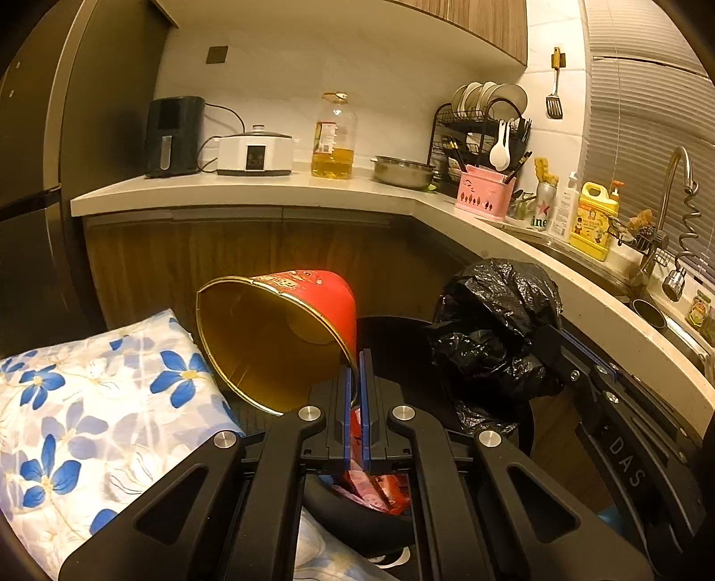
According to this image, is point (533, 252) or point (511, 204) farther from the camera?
point (511, 204)

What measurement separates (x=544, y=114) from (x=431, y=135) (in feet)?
1.91

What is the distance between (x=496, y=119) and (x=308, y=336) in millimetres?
1122

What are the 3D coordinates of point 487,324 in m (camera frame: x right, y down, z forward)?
(0.070, 0.017, 0.135)

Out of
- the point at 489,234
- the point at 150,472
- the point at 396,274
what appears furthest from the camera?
the point at 396,274

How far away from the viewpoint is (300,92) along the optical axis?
0.94 m

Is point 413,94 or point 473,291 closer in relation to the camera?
point 473,291

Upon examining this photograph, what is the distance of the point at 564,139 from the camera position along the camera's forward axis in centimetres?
67.9

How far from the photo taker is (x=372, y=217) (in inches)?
28.48

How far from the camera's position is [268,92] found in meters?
0.90

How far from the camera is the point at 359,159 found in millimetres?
1158

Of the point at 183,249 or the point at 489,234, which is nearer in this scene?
the point at 489,234

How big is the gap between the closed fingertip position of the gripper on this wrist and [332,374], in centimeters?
2.4

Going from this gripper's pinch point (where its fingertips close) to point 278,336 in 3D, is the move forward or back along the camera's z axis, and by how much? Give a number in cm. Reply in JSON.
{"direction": "forward", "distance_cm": 3.2}

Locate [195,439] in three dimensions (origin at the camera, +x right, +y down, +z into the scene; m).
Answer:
(-0.155, 0.143, 0.208)

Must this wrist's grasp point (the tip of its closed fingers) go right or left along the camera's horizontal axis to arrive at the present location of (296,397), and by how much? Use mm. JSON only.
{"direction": "left", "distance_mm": 31}

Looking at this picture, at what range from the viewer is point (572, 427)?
26.9 cm

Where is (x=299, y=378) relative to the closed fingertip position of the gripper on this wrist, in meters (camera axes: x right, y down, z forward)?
(-0.032, 0.014, 0.018)

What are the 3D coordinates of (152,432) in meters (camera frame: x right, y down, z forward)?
(-0.203, 0.140, 0.193)

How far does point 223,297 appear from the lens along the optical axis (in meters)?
0.13

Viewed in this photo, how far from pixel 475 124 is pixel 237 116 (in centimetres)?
98.3

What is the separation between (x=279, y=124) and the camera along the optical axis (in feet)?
3.22

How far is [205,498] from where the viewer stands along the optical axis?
0.138 feet

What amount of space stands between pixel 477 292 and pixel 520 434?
6.34 inches

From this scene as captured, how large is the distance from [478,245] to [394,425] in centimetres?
46.3

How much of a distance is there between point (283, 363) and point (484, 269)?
128 mm

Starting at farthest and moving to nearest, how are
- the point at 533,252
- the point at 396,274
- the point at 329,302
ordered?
1. the point at 396,274
2. the point at 533,252
3. the point at 329,302
